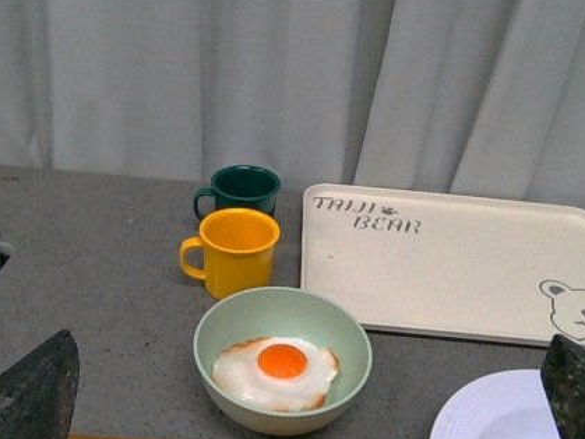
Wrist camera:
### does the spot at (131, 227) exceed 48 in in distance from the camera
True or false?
False

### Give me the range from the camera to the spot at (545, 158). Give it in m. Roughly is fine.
0.73

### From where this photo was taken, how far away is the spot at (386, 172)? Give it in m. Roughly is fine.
0.74

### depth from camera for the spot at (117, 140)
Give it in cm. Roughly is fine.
73

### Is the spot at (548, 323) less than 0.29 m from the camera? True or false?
False

